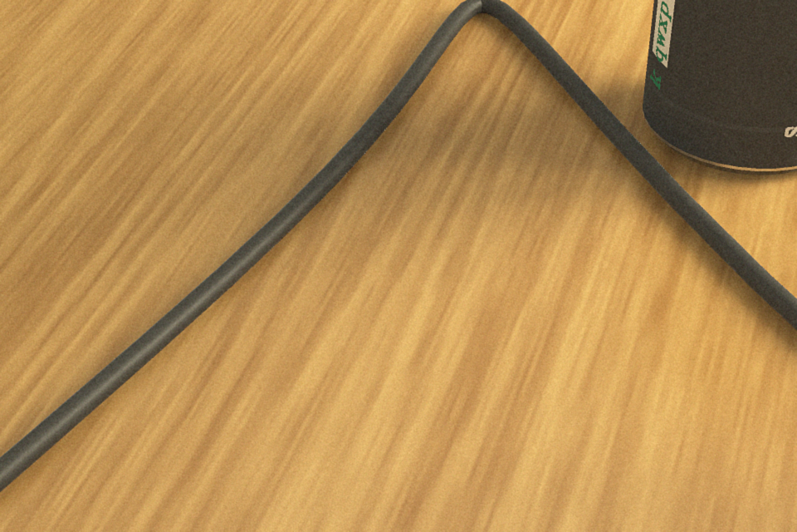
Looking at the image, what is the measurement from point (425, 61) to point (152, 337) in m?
0.167

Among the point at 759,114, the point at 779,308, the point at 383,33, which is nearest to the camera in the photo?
the point at 779,308

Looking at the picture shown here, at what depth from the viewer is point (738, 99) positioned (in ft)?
1.727

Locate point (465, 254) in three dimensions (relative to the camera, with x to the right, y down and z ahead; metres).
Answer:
(0.019, -0.003, 0.509)

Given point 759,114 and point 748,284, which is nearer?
point 748,284

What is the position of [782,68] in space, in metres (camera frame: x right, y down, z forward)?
(0.113, -0.058, 0.518)

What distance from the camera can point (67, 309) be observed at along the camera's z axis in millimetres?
485

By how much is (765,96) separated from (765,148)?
0.018 meters

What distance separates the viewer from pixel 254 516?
0.420 m

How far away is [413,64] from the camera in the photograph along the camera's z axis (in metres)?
0.586

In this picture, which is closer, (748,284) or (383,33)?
(748,284)

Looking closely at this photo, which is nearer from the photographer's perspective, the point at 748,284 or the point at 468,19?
the point at 748,284

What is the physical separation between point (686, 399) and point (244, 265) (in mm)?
128

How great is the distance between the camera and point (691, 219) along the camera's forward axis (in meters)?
0.517

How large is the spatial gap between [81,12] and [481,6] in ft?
0.464

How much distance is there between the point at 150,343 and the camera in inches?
18.27

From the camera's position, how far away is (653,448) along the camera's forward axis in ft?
1.450

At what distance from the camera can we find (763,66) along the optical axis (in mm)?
519

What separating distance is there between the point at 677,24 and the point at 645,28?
9.4cm

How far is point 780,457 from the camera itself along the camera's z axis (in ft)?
1.444

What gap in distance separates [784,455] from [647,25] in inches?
8.87

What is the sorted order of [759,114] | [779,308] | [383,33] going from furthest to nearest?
[383,33] → [759,114] → [779,308]

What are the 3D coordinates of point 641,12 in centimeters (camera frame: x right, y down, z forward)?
(8.7, -9.0, 63.1)
